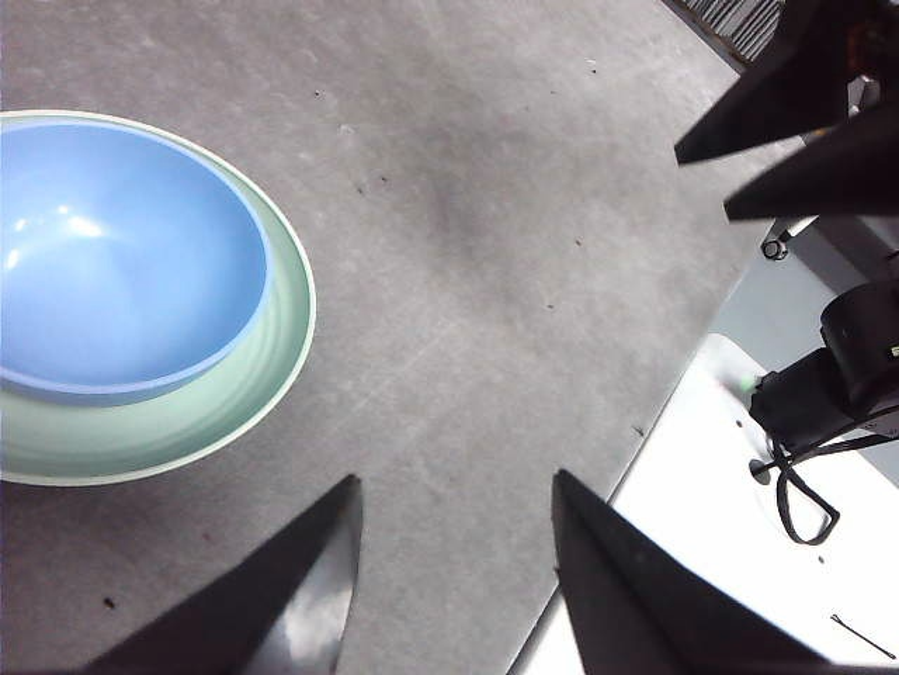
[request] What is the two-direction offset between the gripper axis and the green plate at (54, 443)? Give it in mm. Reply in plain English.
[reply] The sideways and vertical offset from the gripper's axis to the green plate at (54, 443) is 153 mm to the left and 50 mm down.
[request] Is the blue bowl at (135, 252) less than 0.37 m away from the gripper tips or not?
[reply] yes
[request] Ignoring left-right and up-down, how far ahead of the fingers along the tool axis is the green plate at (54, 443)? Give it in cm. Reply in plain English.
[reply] Along the tool axis, the green plate at (54, 443) sits beyond the tool tip by 10.6 cm.
